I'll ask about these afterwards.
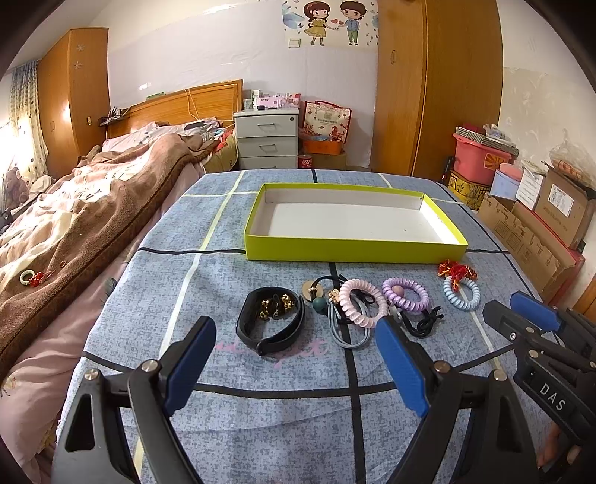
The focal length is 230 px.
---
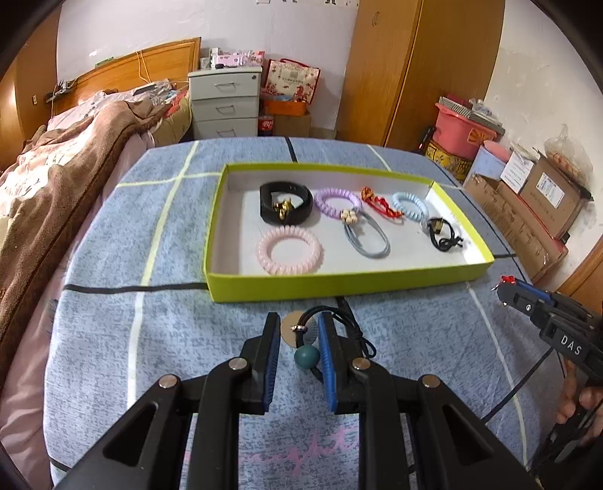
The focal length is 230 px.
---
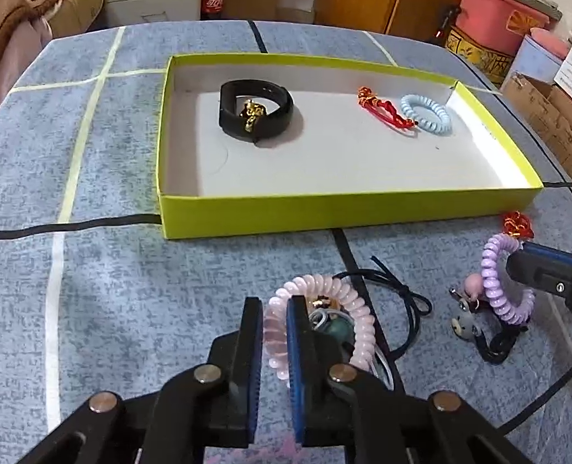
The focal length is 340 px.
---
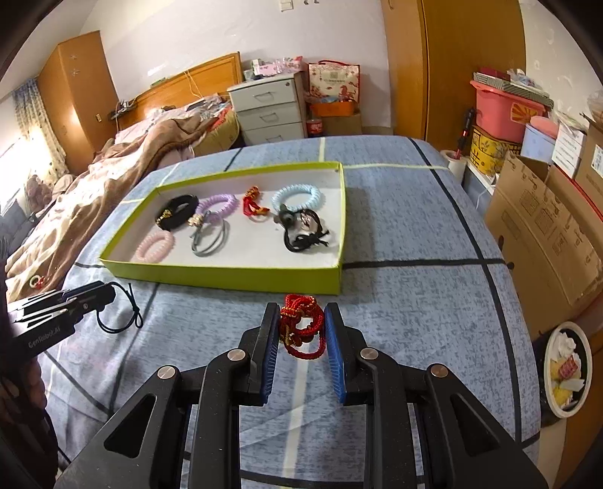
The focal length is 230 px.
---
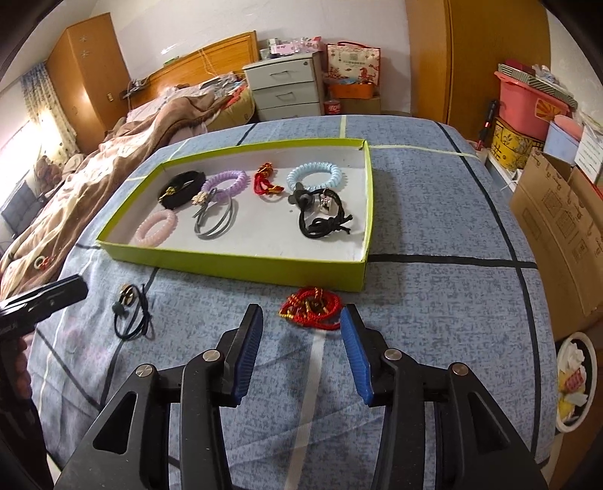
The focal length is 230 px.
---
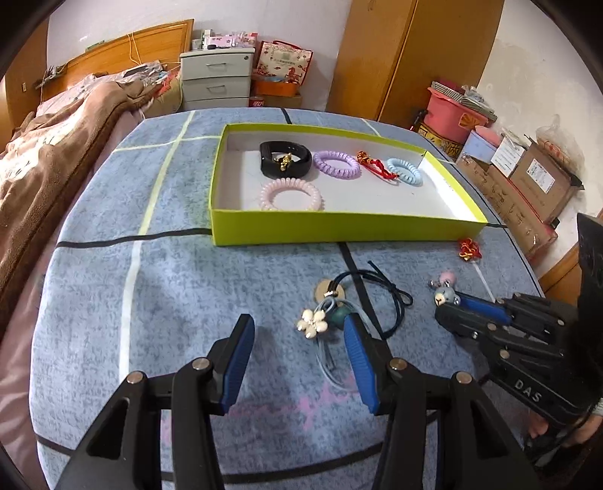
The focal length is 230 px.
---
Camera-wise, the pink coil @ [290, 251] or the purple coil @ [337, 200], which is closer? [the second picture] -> the pink coil
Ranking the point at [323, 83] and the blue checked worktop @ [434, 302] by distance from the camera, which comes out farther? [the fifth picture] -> the point at [323, 83]
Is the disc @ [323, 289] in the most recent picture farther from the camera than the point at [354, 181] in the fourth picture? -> nope
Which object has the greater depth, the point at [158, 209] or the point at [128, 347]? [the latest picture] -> the point at [158, 209]
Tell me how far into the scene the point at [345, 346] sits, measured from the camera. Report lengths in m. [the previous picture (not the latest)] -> 0.103 m
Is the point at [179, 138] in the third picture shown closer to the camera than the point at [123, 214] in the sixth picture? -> nope
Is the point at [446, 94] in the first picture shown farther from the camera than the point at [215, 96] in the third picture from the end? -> nope
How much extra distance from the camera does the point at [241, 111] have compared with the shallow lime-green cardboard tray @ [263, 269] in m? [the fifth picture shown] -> 0.922 m
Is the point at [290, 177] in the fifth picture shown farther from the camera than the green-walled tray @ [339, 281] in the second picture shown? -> yep
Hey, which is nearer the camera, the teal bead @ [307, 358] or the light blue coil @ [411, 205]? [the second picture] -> the teal bead
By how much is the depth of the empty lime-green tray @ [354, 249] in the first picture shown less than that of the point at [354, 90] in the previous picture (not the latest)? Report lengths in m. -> 0.934 m
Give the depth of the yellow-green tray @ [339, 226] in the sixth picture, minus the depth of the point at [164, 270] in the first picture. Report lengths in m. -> -0.071 m
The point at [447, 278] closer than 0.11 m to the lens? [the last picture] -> nope
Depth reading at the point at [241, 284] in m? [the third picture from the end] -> 0.172 m
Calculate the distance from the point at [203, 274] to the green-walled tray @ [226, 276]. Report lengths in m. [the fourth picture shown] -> 0.021 m
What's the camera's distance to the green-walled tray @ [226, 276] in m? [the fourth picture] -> 0.167 m
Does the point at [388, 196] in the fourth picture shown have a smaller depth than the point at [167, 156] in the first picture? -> yep
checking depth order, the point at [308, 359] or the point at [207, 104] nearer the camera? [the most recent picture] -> the point at [308, 359]
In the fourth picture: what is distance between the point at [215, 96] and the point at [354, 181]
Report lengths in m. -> 1.600 m
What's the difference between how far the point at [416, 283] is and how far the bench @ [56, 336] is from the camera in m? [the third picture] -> 0.053 m
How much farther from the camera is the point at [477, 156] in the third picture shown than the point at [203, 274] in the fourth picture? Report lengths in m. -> 0.096 m
